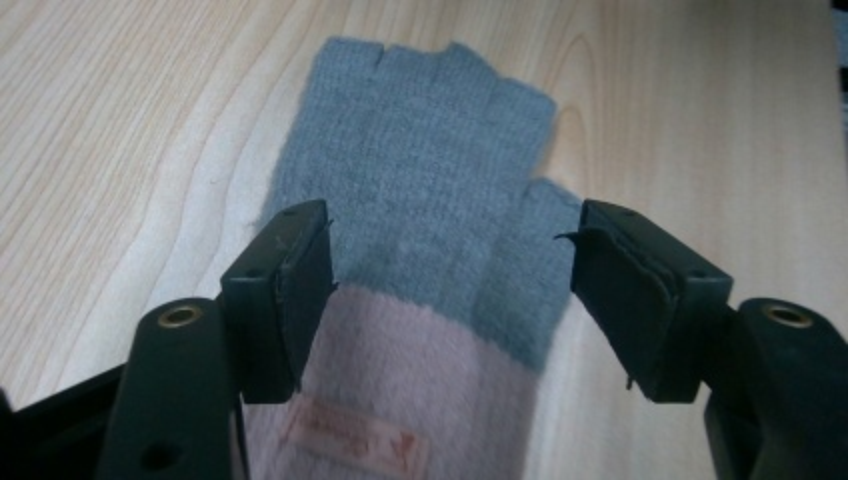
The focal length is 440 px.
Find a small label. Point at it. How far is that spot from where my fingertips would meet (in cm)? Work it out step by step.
Where the fingertips would meet: pixel (443, 221), depth ≈ 10.8 cm
Small label: pixel (341, 435), depth ≈ 9.2 cm
Forward = object depth − fingertip depth = 9.2 − 10.8 = -1.6 cm
Right of the fingertips ≈ -2.2 cm
Down from the fingertips ≈ 4.6 cm
Distance = √(forward² + right² + down²) = √((-1.6)² + (-2.2)² + 4.6²) = 5.3 cm
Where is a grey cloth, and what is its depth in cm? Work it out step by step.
Location: (419, 135)
Edge pixels: (299, 116), (556, 233)
Size in pixels = √((556 − 299)² + (233 − 116)²) = 282 px
Physical size ≈ 9.4 cm
Distance = focal length × physical size ÷ size in pixels = 440 × 9.4 ÷ 282 = 14.7 cm
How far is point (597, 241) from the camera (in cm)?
8.7
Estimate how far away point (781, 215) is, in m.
0.17
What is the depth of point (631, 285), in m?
0.08
